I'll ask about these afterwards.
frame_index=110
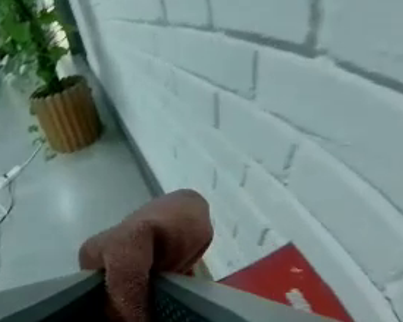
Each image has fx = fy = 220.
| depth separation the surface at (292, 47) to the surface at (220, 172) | 17.6 cm |
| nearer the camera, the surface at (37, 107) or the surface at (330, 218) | the surface at (330, 218) |
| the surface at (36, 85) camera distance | 98.3 cm |
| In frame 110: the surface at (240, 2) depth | 16.6 cm |
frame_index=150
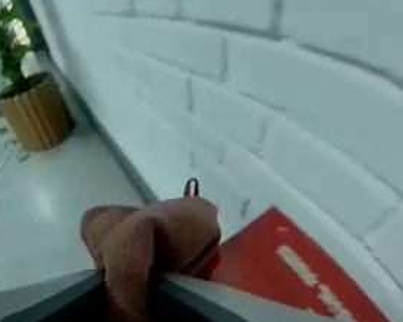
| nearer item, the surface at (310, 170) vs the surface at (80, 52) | the surface at (310, 170) |
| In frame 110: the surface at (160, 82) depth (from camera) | 41.2 cm |
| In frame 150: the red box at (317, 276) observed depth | 11.9 cm |
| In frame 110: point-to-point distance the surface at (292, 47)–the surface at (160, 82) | 30.7 cm |
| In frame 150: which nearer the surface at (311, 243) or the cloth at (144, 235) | the cloth at (144, 235) |
